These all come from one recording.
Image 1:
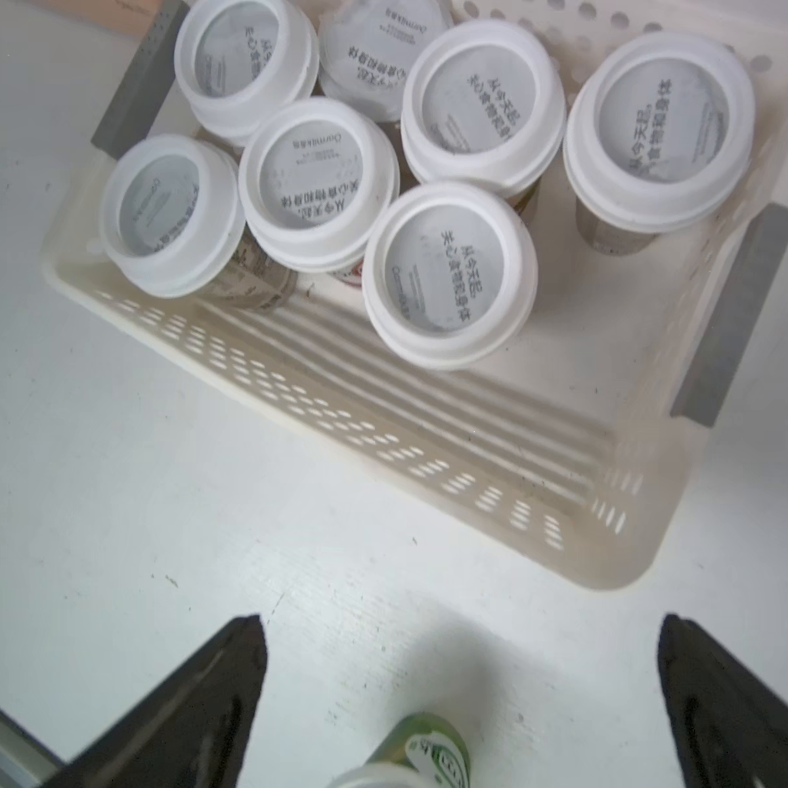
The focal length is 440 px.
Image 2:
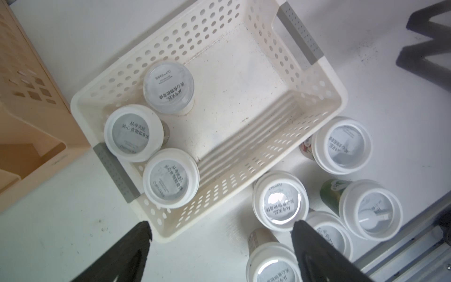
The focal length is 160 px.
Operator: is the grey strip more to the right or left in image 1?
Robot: right
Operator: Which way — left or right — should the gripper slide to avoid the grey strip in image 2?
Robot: right
